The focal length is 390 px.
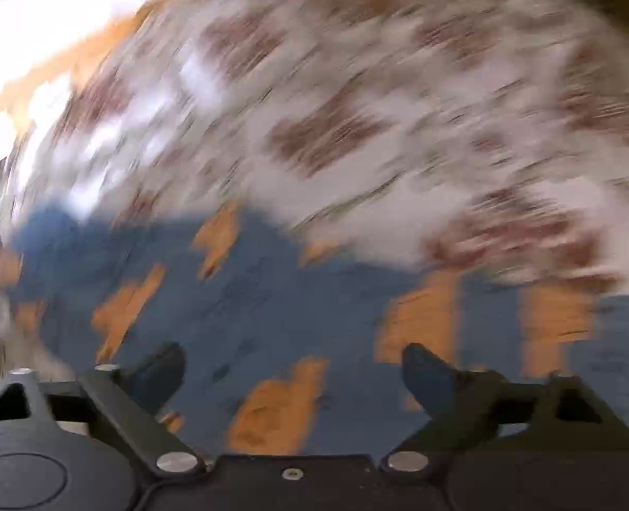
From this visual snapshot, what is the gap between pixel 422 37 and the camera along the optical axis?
1.690 ft

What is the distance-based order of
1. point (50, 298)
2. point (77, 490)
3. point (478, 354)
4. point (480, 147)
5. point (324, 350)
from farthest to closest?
1. point (480, 147)
2. point (50, 298)
3. point (324, 350)
4. point (478, 354)
5. point (77, 490)

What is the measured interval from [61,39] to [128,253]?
1.16 meters

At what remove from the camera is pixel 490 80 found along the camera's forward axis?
462 millimetres

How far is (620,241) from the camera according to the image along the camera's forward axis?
0.24 m

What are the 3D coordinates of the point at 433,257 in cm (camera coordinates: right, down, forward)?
(9.0, 0.1, 28.8)

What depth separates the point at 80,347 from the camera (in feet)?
0.93

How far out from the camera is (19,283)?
332mm

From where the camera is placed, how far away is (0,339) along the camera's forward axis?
0.29 m

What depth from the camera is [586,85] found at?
0.37 meters

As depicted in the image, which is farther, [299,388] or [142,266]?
[142,266]

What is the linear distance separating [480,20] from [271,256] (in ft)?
1.66

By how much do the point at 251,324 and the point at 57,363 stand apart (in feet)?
0.58

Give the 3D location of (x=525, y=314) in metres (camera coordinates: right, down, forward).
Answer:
(0.140, 0.039, 0.232)

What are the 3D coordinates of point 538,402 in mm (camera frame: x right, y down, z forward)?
(49, 31, 70)

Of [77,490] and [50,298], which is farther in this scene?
[50,298]

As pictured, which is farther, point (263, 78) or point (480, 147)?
point (263, 78)

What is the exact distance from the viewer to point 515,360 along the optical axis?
210 millimetres

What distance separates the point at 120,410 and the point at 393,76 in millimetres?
539

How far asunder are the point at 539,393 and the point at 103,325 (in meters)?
0.32

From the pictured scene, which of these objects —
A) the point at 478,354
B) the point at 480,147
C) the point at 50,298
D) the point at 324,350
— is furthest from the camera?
the point at 480,147

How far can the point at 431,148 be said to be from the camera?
15.50 inches

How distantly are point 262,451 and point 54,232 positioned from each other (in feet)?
1.13
